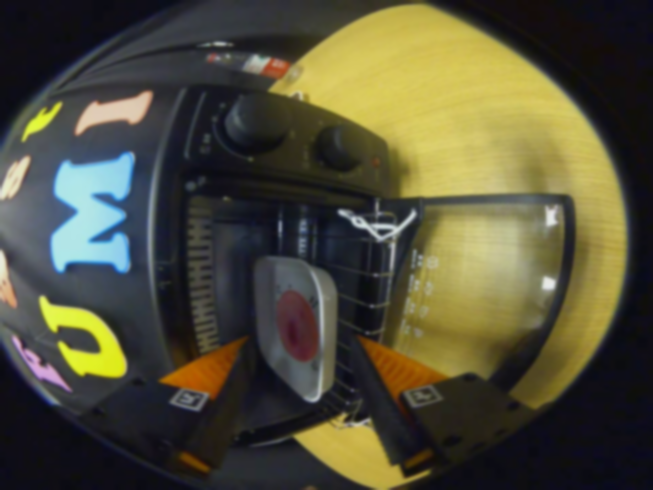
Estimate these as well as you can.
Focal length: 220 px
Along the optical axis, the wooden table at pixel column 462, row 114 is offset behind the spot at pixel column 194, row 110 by 4.5 cm.
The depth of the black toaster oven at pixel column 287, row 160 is 11.7 cm.
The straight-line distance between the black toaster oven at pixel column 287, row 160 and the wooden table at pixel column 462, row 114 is 15.7 cm.
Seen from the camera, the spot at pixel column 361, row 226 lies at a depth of 14.7 cm.
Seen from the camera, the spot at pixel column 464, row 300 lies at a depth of 14.2 cm.
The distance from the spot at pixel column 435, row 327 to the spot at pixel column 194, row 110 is 24.2 cm.
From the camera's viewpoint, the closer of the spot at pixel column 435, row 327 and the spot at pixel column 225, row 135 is the spot at pixel column 225, row 135.
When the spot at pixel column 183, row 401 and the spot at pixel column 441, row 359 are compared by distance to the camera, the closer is the spot at pixel column 183, row 401.
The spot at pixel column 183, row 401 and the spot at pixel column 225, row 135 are 13.9 cm apart.
